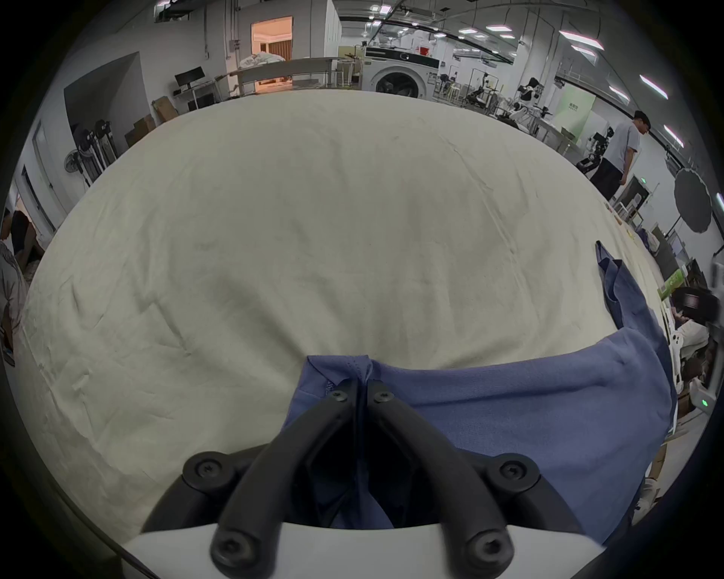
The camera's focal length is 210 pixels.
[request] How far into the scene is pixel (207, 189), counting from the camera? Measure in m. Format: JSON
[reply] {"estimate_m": 0.159}
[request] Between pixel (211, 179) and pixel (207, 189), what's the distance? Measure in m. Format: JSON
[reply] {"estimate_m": 0.022}
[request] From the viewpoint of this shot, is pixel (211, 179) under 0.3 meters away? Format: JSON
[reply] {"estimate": true}
